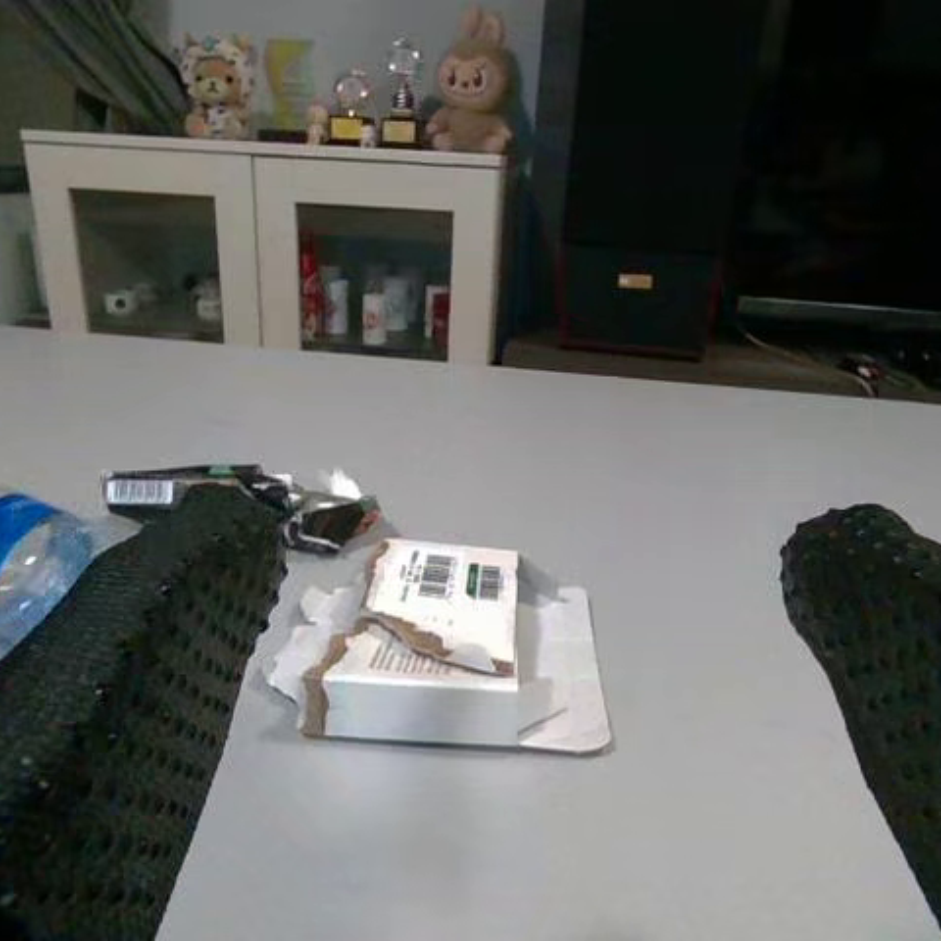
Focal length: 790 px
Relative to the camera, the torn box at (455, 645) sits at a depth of 268 mm.
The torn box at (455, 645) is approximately 117 mm in width.
